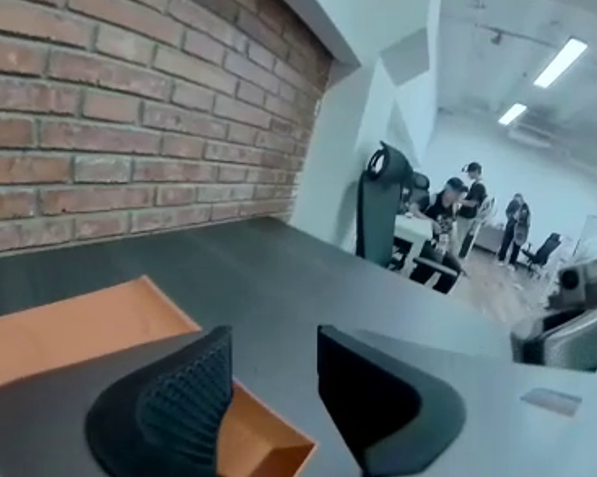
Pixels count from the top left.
depth reading for pixel (374, 165): 1.085 metres
which farther pixel (337, 215) vs pixel (217, 417): pixel (337, 215)
pixel (256, 389) distance from lens: 0.269 metres
pixel (83, 52) distance to camera: 0.244 metres
range pixel (374, 165) to pixel (217, 417): 1.148 metres
